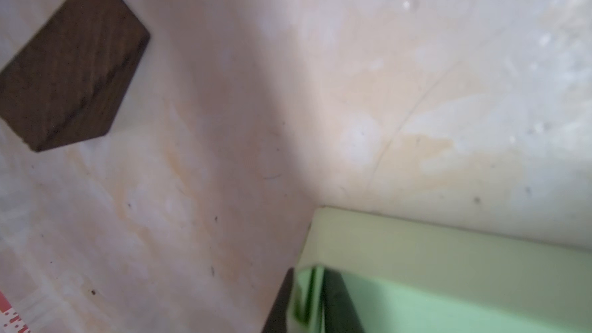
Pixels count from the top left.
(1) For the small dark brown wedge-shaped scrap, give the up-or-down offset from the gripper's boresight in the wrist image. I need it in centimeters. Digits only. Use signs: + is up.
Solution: 6.8
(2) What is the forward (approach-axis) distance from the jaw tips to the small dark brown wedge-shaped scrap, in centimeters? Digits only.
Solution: 2.7
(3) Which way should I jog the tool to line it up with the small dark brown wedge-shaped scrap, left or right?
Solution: left
